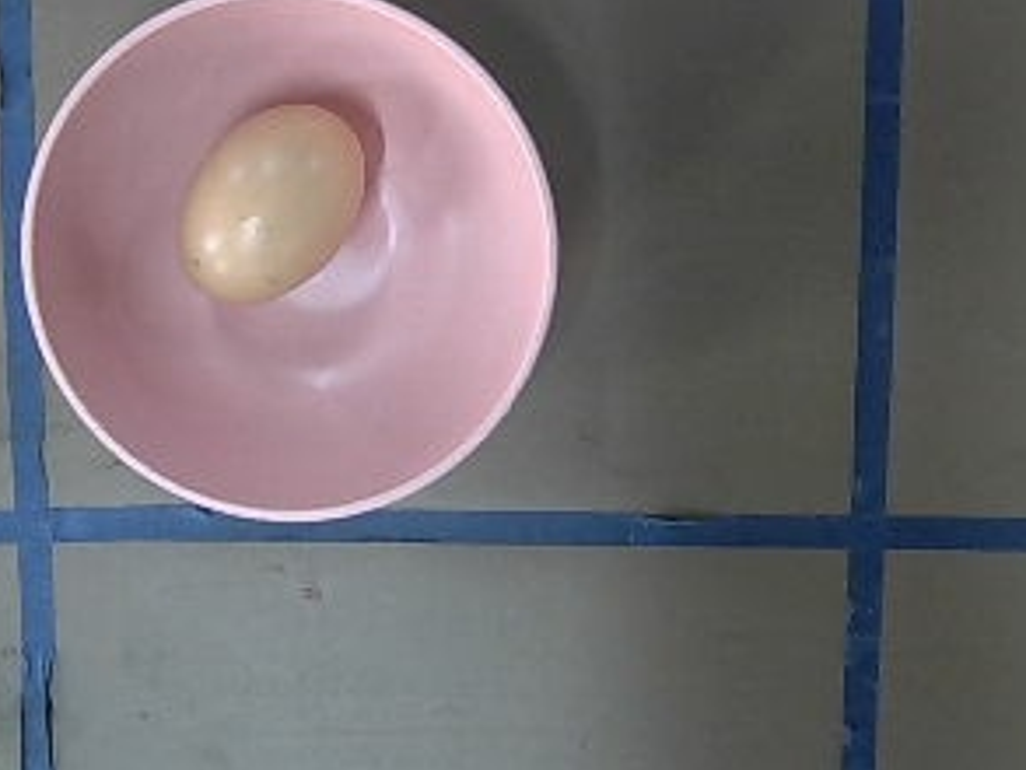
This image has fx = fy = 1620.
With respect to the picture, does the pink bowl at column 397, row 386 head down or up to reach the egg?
Up
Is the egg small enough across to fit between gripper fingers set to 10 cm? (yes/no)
Yes
